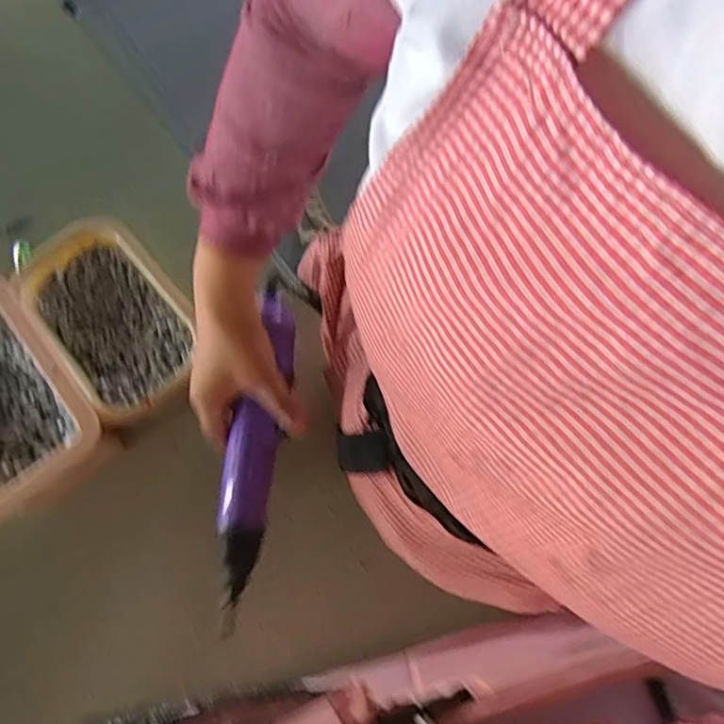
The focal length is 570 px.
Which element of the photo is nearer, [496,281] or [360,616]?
[496,281]

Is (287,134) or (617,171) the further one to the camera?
(287,134)

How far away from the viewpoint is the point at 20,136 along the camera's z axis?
3.924ft

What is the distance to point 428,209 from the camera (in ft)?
0.689

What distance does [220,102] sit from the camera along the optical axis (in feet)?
1.212

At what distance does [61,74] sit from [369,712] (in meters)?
1.300

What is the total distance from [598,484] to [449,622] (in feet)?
1.276

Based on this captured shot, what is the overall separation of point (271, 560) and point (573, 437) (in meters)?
0.401

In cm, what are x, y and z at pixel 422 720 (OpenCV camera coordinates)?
(3.1, 18.1, 28.7)

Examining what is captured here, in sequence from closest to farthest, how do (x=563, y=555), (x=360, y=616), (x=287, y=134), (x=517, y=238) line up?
(x=517, y=238), (x=563, y=555), (x=287, y=134), (x=360, y=616)

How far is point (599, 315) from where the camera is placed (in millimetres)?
170

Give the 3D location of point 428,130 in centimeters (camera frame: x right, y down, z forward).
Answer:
(2.4, -8.3, 20.4)

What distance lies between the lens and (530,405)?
0.654 feet

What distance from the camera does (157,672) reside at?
0.548 m

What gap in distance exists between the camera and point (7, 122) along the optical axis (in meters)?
1.147

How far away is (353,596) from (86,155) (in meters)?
1.254

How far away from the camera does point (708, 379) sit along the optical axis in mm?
164

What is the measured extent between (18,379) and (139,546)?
201 mm

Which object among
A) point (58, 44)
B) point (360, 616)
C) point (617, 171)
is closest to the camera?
point (617, 171)

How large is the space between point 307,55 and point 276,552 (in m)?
0.411

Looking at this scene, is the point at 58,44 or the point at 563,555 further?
the point at 58,44

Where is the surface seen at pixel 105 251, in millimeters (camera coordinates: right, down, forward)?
(-261, -113, 578)

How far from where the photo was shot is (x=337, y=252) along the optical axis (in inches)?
19.15
